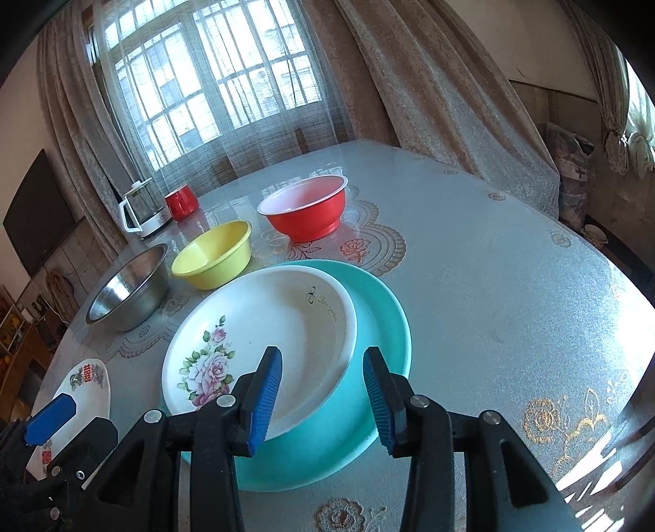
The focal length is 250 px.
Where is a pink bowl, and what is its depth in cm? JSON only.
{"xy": [306, 209], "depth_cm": 25.7}
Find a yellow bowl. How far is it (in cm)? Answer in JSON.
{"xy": [212, 264], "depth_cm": 24.8}
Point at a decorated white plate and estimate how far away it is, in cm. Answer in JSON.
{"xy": [297, 309], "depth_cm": 20.4}
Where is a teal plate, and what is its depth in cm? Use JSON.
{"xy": [339, 431], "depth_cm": 12.5}
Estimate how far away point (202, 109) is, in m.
0.917
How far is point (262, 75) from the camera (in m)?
0.823
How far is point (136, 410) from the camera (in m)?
0.171
